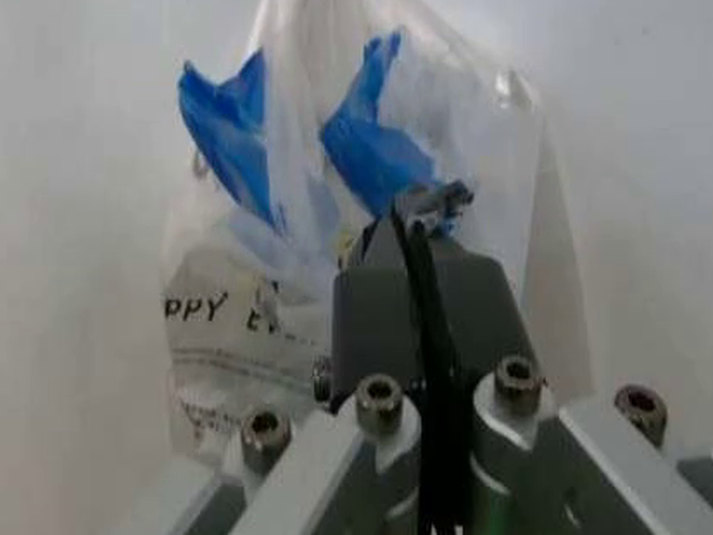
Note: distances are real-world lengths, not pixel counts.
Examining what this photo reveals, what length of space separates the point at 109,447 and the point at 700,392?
0.58 m

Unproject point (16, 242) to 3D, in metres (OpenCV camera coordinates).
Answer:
(-0.376, -0.021, 0.609)

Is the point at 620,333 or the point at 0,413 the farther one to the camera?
the point at 0,413

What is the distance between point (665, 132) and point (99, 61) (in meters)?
0.50

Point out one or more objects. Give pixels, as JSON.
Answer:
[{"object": "bag", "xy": [318, 188]}]

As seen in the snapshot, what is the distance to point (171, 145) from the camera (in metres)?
0.53

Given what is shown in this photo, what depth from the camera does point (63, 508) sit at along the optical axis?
0.67 m

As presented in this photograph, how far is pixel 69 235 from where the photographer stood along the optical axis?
0.58 m

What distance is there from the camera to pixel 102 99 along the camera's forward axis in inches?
21.24

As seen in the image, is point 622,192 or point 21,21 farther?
point 21,21

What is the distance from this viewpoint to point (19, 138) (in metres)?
0.58

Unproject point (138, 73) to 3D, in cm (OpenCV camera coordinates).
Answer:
(-20.6, -13.8, 52.1)

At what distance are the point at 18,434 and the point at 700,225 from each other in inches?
28.71

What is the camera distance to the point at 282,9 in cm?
44.1

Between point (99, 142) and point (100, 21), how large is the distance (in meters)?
0.09

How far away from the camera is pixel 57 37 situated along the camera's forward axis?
0.54 metres

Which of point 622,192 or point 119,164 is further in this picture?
point 119,164

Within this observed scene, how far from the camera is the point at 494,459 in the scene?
0.289 ft
